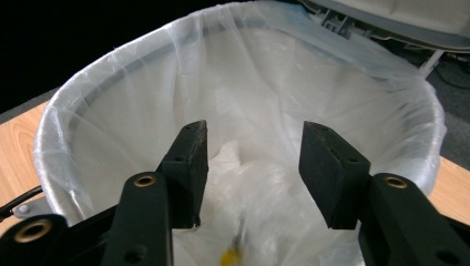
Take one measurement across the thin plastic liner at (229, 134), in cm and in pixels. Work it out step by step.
Physical span ≈ 20.4 cm
Endpoints: (38, 134), (443, 134)
Span in pixels = 443 - 38 = 405 px
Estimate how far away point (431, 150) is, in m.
0.113
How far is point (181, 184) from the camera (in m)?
0.076
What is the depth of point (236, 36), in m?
0.212
